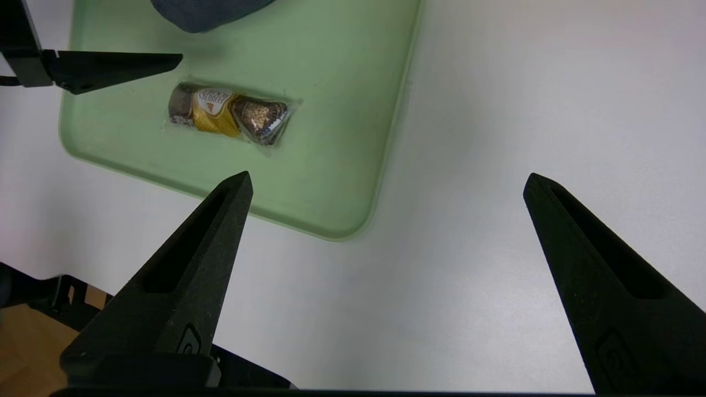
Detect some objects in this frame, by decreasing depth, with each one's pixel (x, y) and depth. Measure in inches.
1. green tray: [347, 62]; 11.9 in
2. chocolate candy pack: [227, 111]; 11.8 in

